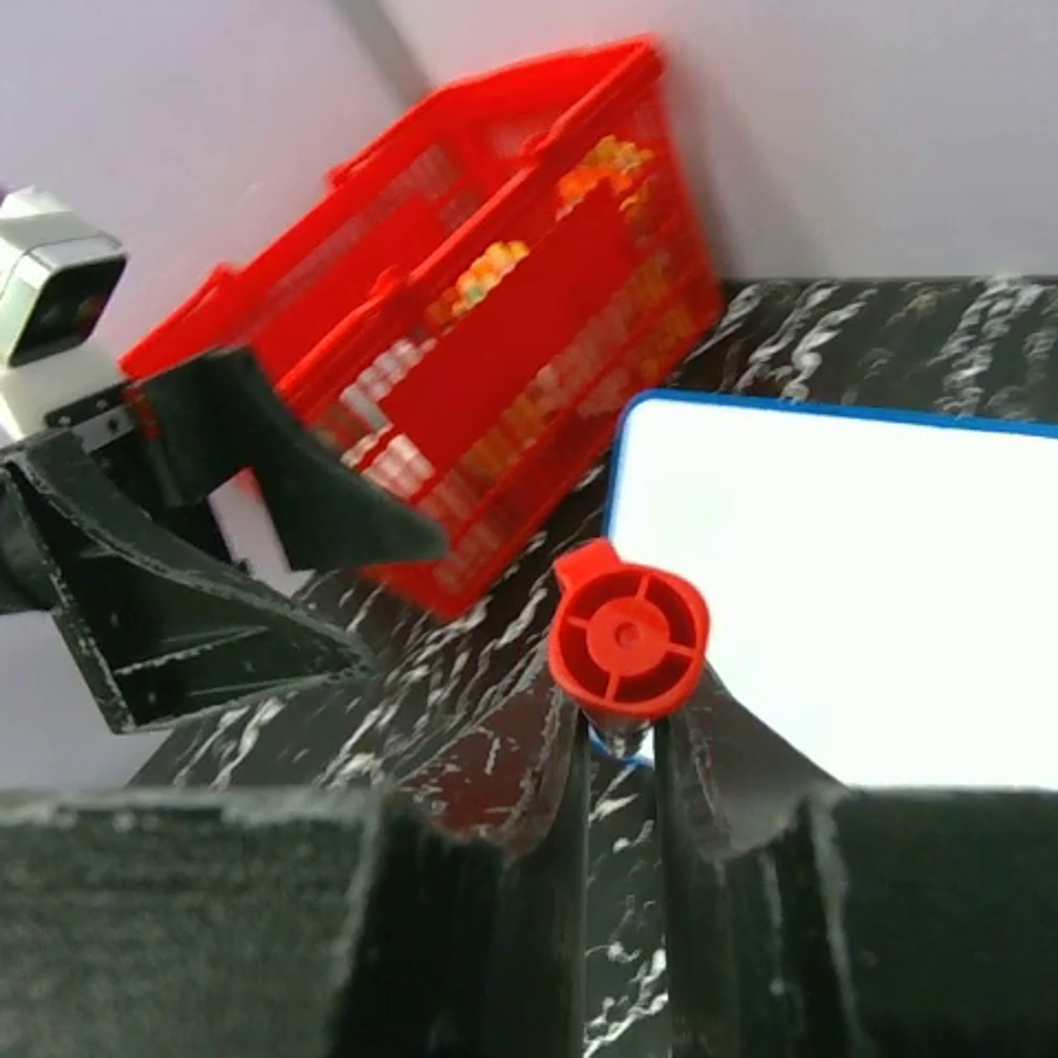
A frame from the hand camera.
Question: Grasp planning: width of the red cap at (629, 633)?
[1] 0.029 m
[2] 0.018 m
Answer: [2] 0.018 m

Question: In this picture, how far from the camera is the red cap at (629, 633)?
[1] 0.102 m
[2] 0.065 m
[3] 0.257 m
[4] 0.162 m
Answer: [1] 0.102 m

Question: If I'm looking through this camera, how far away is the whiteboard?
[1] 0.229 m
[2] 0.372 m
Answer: [2] 0.372 m

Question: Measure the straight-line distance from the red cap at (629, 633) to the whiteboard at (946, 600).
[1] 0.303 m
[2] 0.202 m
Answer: [1] 0.303 m

